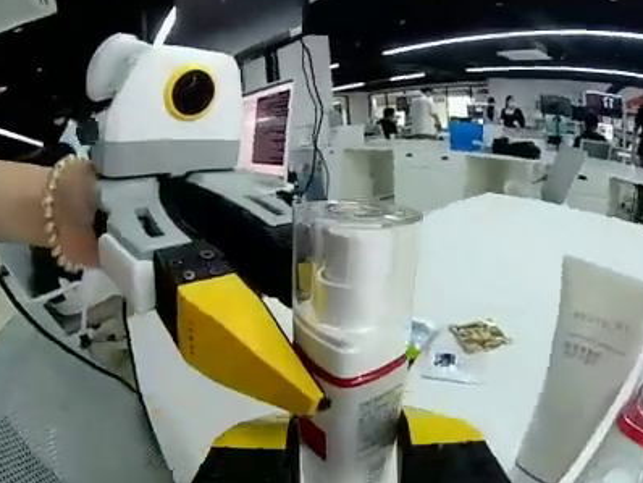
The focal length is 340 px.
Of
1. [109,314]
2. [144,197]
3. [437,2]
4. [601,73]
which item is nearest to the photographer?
[144,197]

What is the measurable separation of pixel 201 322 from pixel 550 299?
0.514 meters

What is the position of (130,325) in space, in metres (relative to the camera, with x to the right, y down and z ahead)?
(-0.321, 0.133, 0.493)

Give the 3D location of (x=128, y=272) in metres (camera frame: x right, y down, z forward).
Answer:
(-0.066, 0.009, 0.103)

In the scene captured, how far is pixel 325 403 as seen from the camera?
83 millimetres

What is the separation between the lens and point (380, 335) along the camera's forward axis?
8.0cm

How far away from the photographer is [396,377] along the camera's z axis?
0.282 ft

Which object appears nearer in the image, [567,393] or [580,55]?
[567,393]

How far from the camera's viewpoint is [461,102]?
17.257 feet

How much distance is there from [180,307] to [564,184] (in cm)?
217.9

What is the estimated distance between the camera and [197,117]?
152 mm

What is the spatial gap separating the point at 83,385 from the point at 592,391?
40.3cm

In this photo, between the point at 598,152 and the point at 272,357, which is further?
the point at 598,152

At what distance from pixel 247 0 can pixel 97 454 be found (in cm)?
78.2

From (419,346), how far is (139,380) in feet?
1.147

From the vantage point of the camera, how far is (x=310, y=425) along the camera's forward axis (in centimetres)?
9.2

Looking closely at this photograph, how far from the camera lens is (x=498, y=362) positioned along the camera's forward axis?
32.9 centimetres

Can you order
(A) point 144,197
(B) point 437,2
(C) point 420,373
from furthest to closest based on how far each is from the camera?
(B) point 437,2
(C) point 420,373
(A) point 144,197

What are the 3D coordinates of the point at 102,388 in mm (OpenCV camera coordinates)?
(-232, 146, 278)

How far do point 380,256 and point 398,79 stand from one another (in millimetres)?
6139

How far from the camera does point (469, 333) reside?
0.388 metres

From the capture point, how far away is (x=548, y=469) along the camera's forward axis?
150 millimetres

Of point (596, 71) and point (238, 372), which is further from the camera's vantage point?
point (596, 71)
